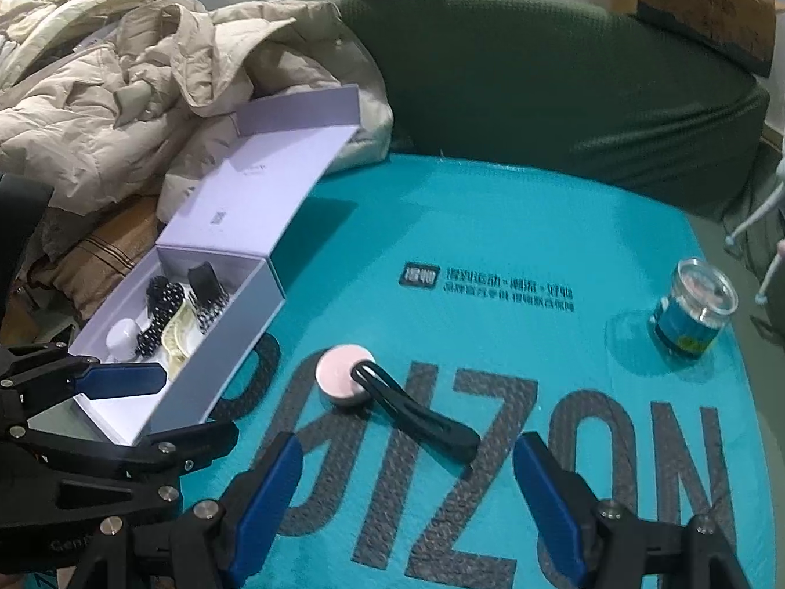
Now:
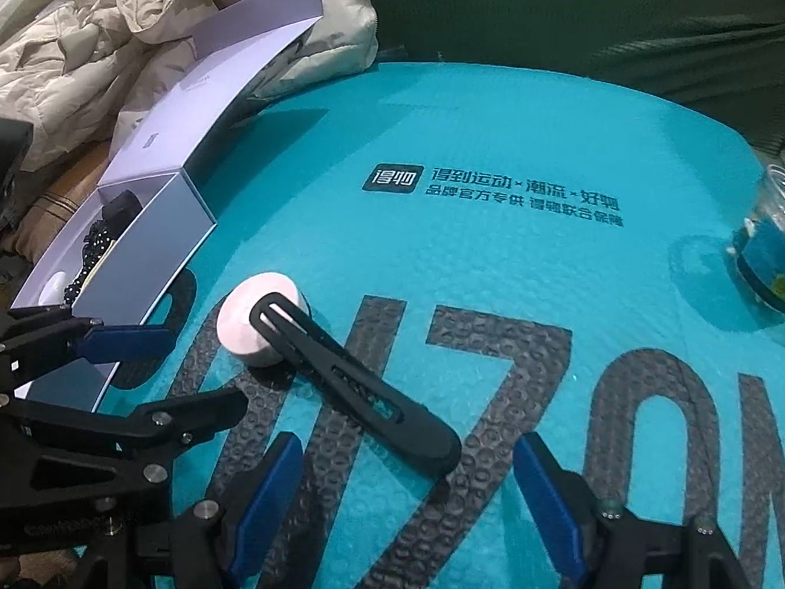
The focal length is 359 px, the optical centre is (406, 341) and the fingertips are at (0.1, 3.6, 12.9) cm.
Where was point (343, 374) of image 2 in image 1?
[410, 407]
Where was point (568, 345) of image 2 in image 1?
[535, 389]
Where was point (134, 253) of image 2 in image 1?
[234, 320]
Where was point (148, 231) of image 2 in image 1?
[244, 304]
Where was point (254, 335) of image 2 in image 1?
[351, 385]
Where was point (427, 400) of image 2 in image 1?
[459, 420]
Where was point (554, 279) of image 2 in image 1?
[527, 350]
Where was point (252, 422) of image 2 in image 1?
[345, 441]
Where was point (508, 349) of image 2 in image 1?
[500, 392]
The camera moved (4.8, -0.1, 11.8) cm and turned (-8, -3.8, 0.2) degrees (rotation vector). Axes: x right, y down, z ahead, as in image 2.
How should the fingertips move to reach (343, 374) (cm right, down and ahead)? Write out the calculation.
Same point in image 1: (410, 407)
Lens distortion: small
Without the rotation = (410, 407) rotated by (8, 3.8, -0.2) degrees = (434, 356)
Parallax in x = 434 - 343 = 91 px
Pixels from centre = 434 - 406 = 28 px
Depth = (focal length * move right - pixels from centre * move ahead) / parallax = (359 * 4.8 - 28 * 11.8) / 91 = (1723.2 - 330.4) / 91 = 1392.8 / 91 = 15.3 cm
Right of the camera = (x - centre x) * depth / focal length = (343 - 406) * 15.3 / 359 = -2.7 cm
Down from the camera = (y - centre y) * depth / focal length = (374 - 341) * 15.3 / 359 = 1.4 cm
From the fingertips = (right, down, depth) - fingertips = (-2.7, 1.4, 15.3) - (0.1, 3.6, 12.9) = (-2.8, -2.2, 2.4) cm
Would closing now pinch that exact spot? no
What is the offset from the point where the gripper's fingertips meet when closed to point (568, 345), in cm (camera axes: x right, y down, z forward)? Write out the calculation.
Same point in image 1: (535, 389)
Lens distortion: small
Without the rotation = (535, 389) rotated by (8, 3.8, -0.2) degrees = (561, 339)
Parallax in x = 561 - 568 = -7 px, too small to triangulate
Estimated depth ~ 16.4 cm
Right of the camera ~ 8.0 cm
Down from the camera ~ 0.2 cm
From the fingertips = (right, down, depth) - fingertips = (8.0, 0.2, 16.4) - (0.1, 3.6, 12.9) = (7.9, -3.4, 3.5) cm
Would closing now pinch that exact spot? no
